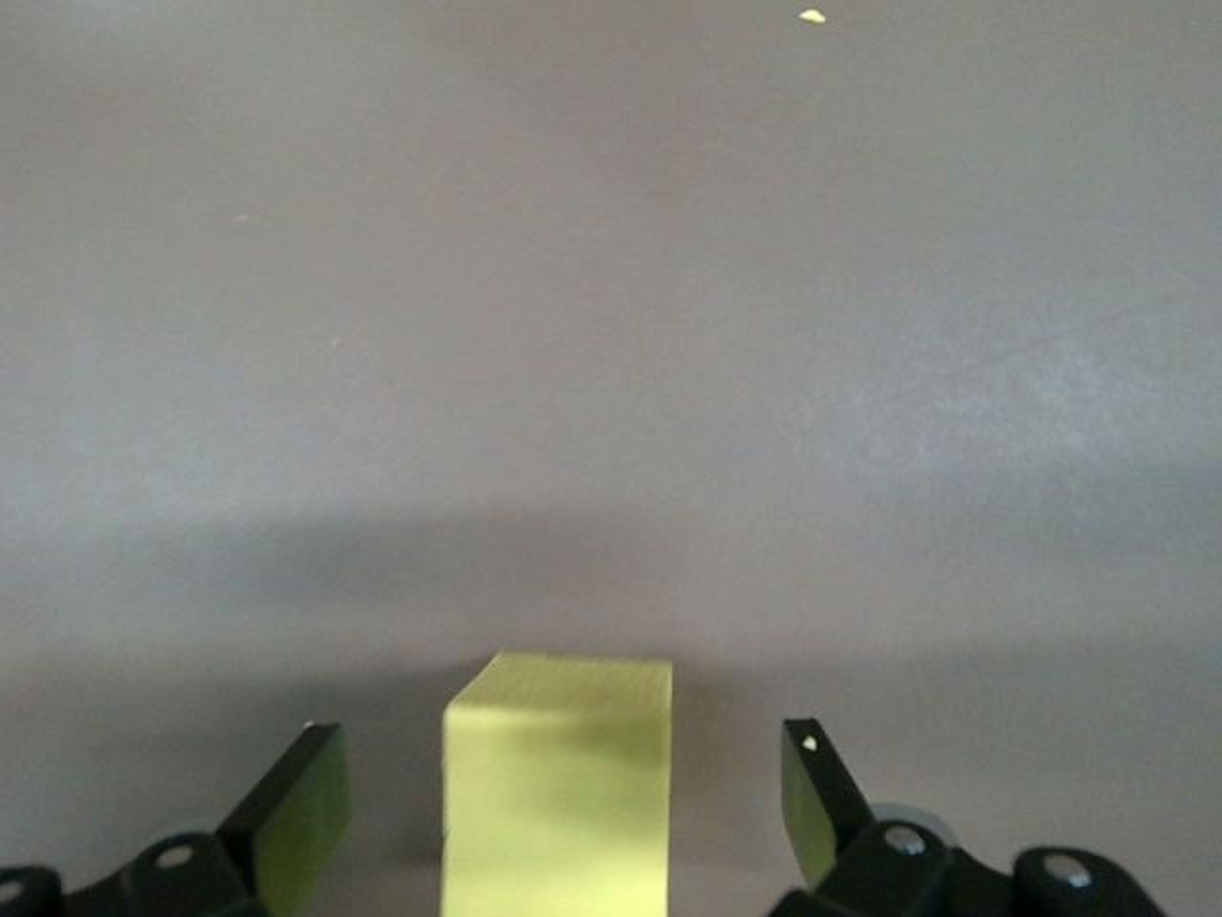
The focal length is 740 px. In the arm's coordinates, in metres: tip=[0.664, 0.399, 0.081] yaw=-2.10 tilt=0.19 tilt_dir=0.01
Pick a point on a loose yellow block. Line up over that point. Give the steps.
Loose yellow block: at (556, 782)
Spot straight below the gripper: (597, 670)
Error right in the picture: about -0.007 m
Error up in the picture: about -0.023 m
Picture right, in the arm's axes = (cos(yaw), sin(yaw)) = (cos(-2.10), sin(-2.10)) = (-0.505, -0.863)
Picture up, in the arm's axes = (-sin(yaw), cos(yaw)) = (0.863, -0.505)
Move = error right * picture right + error up * picture up = -0.007 * (-0.505, -0.863) + (-0.023) * (0.863, -0.505) = (-0.016, 0.018) m
Goal = tip + move = (0.664, 0.399) + (-0.016, 0.018) = (0.648, 0.417) m
Distance to move = sqrt((-0.016)^2 + 0.018^2) = 0.024 m
Already lined up (within 0.02 m)? 0.024 >= 0.02, so no
